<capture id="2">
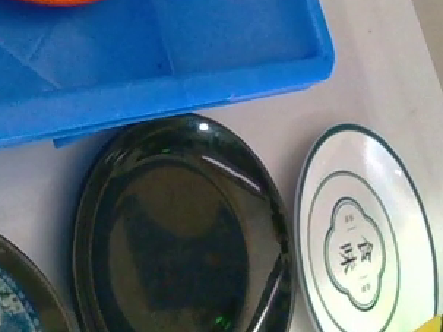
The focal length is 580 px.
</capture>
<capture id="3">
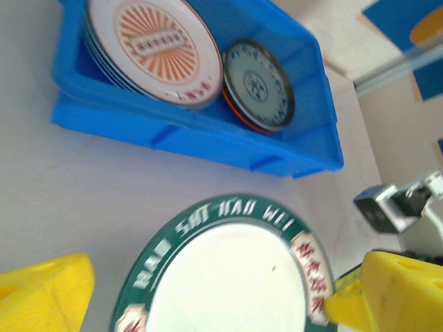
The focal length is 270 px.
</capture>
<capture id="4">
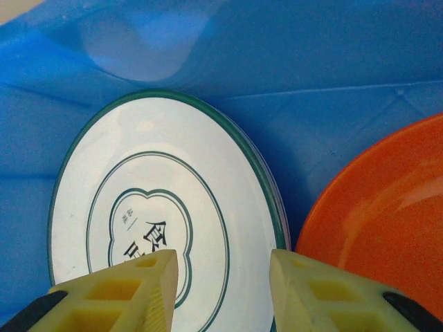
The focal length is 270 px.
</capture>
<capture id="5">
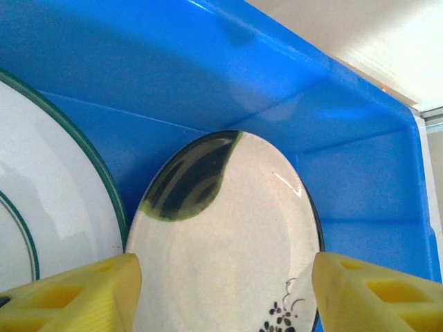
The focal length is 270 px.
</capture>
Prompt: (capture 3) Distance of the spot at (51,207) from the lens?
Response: 0.233 m.

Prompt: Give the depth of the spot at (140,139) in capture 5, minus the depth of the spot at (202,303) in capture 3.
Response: -0.034 m.

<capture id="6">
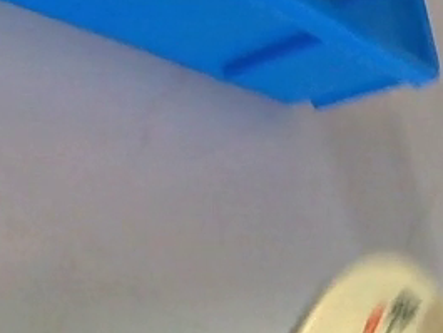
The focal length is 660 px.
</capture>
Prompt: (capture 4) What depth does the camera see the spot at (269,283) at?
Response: 0.117 m.

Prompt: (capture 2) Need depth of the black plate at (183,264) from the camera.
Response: 0.298 m.

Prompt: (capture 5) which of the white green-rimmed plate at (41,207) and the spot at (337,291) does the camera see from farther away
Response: The white green-rimmed plate at (41,207).

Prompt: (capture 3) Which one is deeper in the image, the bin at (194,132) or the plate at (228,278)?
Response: The bin.

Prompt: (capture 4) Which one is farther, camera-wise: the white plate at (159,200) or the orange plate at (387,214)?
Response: The white plate.

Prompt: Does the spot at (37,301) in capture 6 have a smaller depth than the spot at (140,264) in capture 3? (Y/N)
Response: N.

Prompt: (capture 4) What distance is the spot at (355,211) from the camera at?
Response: 0.112 m.

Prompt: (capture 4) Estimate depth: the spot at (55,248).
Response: 0.197 m.

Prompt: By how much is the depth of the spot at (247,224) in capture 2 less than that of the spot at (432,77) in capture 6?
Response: 0.064 m.

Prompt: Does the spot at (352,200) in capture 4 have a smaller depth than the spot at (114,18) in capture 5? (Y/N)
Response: N.

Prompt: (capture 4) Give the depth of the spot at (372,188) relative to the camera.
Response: 0.109 m.

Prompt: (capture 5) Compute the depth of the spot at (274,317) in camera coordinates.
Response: 0.176 m.

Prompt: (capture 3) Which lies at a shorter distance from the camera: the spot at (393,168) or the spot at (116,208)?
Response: The spot at (116,208).

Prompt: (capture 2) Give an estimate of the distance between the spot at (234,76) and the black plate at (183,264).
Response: 0.119 m.

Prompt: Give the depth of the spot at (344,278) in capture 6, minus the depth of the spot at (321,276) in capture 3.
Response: -0.043 m.

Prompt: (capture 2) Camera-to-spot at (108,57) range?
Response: 0.290 m.

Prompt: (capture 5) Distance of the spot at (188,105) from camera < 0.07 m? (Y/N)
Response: N.

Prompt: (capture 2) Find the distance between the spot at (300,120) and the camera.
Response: 0.410 m.

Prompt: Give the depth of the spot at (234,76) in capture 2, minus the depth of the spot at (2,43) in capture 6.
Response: -0.063 m.

